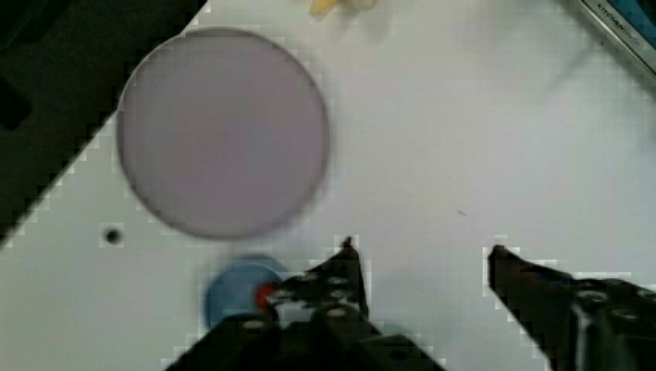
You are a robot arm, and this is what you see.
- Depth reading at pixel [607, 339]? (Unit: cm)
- 12 centimetres from the camera.
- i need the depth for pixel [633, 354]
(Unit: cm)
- Roughly 10 centimetres.
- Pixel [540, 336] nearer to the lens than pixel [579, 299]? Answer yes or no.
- no
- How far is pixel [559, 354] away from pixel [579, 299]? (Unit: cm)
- Best guess: 2 centimetres.
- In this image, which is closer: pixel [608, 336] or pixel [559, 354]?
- Pixel [608, 336] is nearer.
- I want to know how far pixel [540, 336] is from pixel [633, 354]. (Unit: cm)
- My estimate is 5 centimetres.
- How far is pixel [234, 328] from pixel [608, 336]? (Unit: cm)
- approx 9 centimetres
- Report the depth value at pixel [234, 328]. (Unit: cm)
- 10 centimetres.
